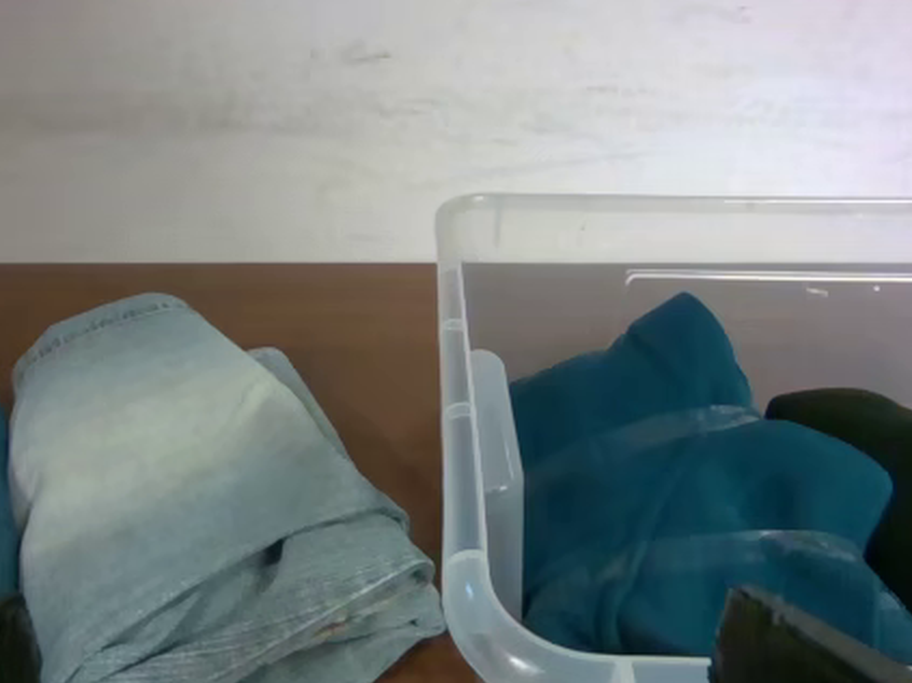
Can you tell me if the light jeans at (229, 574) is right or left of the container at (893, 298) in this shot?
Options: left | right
left
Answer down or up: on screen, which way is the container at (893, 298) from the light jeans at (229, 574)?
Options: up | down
up
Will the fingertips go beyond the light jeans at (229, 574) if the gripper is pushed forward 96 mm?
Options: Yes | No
No
